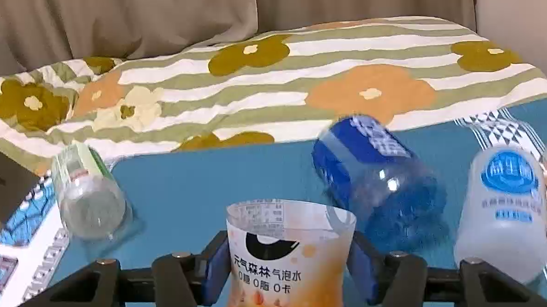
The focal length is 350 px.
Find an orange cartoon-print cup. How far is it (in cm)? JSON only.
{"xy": [288, 249], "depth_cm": 10.8}
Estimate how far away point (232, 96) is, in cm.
87.0
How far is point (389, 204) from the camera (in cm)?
19.2
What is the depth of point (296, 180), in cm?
29.8
